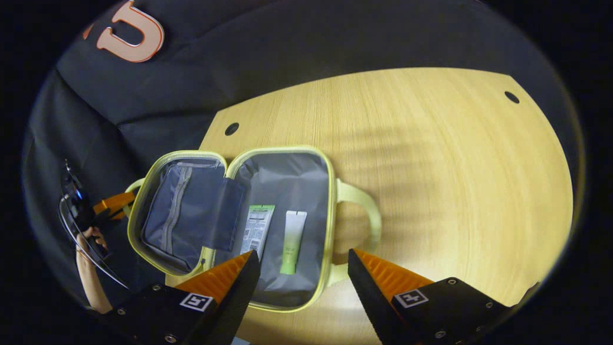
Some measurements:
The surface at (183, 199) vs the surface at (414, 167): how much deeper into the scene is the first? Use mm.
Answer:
73 millimetres
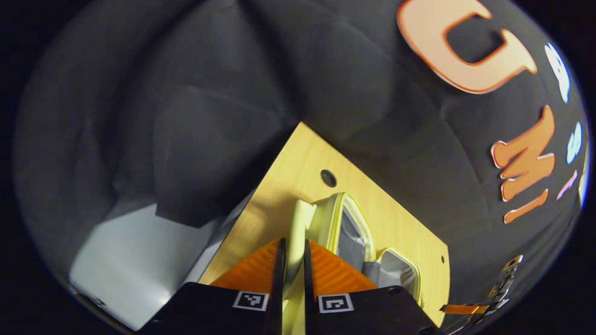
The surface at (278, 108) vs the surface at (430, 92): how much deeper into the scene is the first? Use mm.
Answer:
168 millimetres
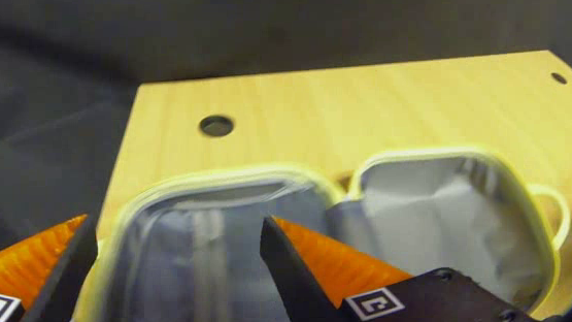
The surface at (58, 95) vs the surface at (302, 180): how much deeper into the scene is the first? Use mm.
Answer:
74 millimetres
